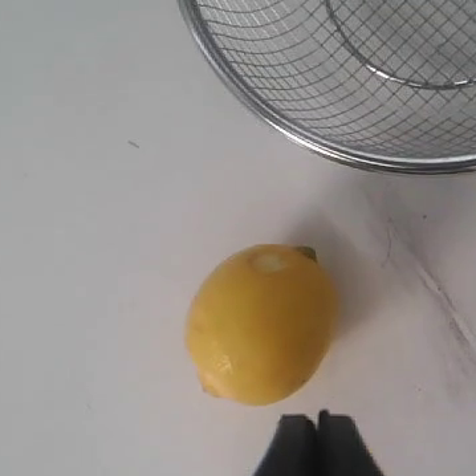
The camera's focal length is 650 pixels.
Ignore everything else; how wide is the lemon?
6.0cm
I'd like the distance from the camera to the lemon.
23.6cm
